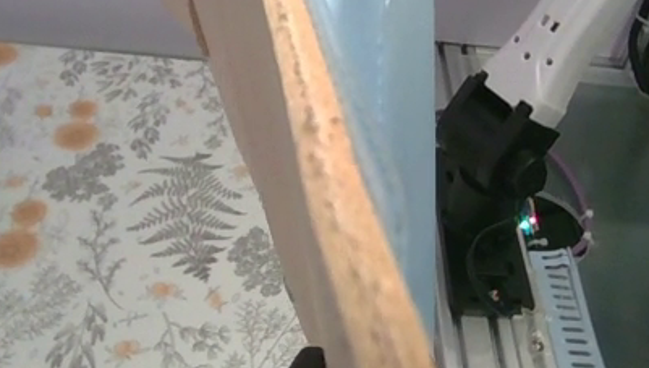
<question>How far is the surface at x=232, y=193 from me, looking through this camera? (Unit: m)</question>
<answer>0.655 metres or so.</answer>
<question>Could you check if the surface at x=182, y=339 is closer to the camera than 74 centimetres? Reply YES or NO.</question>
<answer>YES</answer>
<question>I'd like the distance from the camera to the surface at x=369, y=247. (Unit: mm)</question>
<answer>Its depth is about 73 millimetres.</answer>
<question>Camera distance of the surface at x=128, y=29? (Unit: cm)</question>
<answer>Approximately 85.5 centimetres.</answer>
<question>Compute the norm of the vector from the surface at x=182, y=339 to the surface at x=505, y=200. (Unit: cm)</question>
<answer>Looks like 27.6 centimetres.</answer>
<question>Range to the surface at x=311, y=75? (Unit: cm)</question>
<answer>Estimated at 8.3 centimetres.</answer>
